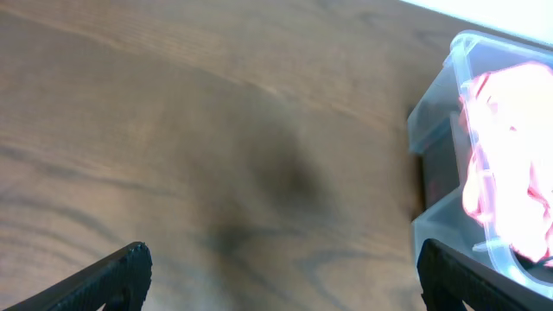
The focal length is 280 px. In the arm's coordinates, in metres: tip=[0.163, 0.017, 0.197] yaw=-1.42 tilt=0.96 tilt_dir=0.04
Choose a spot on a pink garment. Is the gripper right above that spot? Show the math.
Pink garment: at (510, 155)
Going straight down, the gripper lands at: (242, 289)
Gap right in the image ≈ 0.222 m
Gap up in the image ≈ 0.103 m
Image right, in the arm's axes = (cos(yaw), sin(yaw)) = (cos(-1.42), sin(-1.42)) = (0.150, -0.989)
Image up, in the arm's axes = (-sin(yaw), cos(yaw)) = (0.989, 0.150)
Move = gap right × image right + gap up × image up = 0.222 × (0.150, -0.989) + 0.103 × (0.989, 0.150) = (0.135, -0.204) m
New position = tip + move = (0.163, 0.017) + (0.135, -0.204) = (0.298, -0.187) m
Length of the move = √(0.135² + (-0.204)²) = 0.245 m
Lined up (within 0.02 m)? 0.245 ≥ 0.02, so no
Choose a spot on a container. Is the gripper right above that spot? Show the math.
Container: at (432, 130)
Going straight down, the gripper lands at: (242, 289)
Gap right in the image ≈ 0.213 m
Gap up in the image ≈ 0.174 m
Image right, in the arm's axes = (cos(yaw), sin(yaw)) = (cos(-1.42), sin(-1.42)) = (0.150, -0.989)
Image up, in the arm's axes = (-sin(yaw), cos(yaw)) = (0.989, 0.150)
Move = gap right × image right + gap up × image up = 0.213 × (0.150, -0.989) + 0.174 × (0.989, 0.150) = (0.204, -0.185) m
New position = tip + move = (0.163, 0.017) + (0.204, -0.185) = (0.367, -0.168) m
Length of the move = √(0.204² + (-0.185)²) = 0.275 m
Lined up (within 0.02 m)? 0.275 ≥ 0.02, so no
